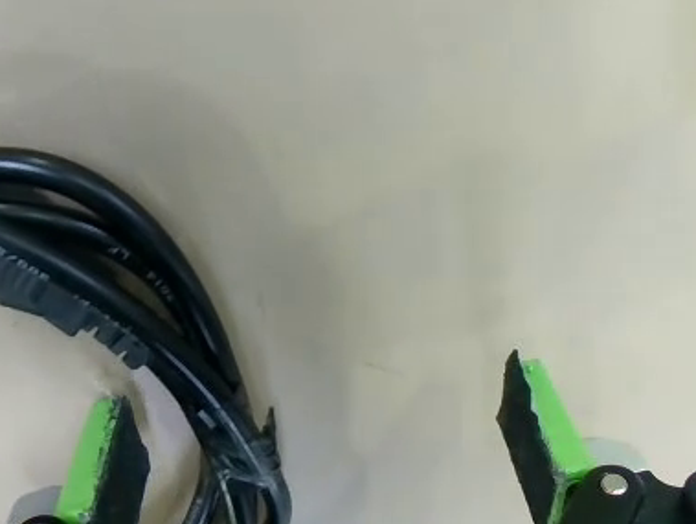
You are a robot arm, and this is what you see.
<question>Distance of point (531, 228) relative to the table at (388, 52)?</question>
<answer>6 cm</answer>
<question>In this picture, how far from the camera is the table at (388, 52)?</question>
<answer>14 cm</answer>
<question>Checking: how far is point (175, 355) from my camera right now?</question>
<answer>13 cm</answer>
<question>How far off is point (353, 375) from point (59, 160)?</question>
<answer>9 cm</answer>
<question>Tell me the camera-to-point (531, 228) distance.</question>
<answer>16 cm</answer>
